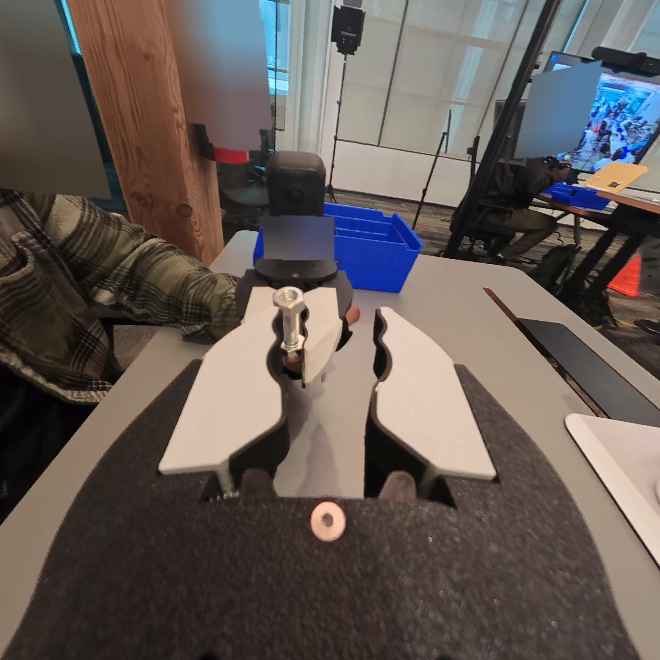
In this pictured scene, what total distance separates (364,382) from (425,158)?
5.225 metres

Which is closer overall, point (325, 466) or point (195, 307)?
point (325, 466)

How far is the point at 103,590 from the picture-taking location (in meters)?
0.041

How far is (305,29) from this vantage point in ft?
11.283

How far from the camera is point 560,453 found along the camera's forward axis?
12.06 inches

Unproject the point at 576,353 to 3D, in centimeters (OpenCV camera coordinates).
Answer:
(41.9, 3.9, 47.0)

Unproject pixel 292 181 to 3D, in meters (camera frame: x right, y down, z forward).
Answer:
(-0.028, -0.111, 0.207)

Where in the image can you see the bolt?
(290, 330)

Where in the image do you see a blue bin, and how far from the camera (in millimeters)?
[375,257], 489 millimeters

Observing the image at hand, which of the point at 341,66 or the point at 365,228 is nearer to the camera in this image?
the point at 365,228

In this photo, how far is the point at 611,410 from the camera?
1.214ft

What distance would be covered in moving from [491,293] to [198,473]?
68.8 centimetres

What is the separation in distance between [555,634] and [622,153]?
5382mm

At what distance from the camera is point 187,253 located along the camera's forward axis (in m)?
0.752

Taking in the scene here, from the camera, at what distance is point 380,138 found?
4340mm

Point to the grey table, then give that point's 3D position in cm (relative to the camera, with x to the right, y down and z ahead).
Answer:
[446,293], at (24.7, -7.8, 58.6)

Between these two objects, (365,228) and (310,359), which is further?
(365,228)

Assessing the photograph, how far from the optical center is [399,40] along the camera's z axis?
3.687 metres

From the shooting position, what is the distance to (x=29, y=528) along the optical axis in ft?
0.638

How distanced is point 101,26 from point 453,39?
504.1cm
